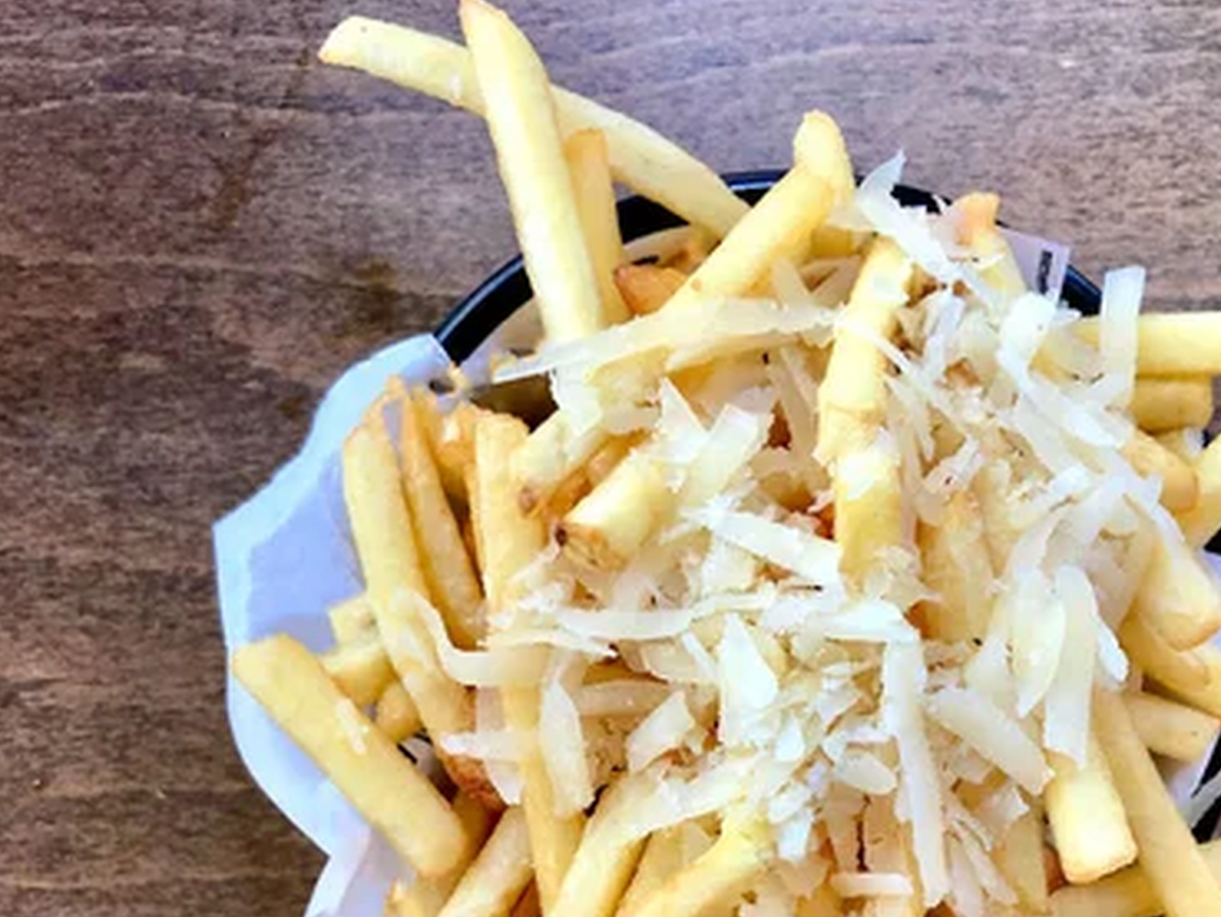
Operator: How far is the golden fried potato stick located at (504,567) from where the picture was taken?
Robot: 15.2 inches
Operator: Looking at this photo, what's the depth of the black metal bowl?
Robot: 17.0 inches
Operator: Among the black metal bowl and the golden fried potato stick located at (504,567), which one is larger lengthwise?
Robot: the black metal bowl
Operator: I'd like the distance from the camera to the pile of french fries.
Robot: 14.8 inches
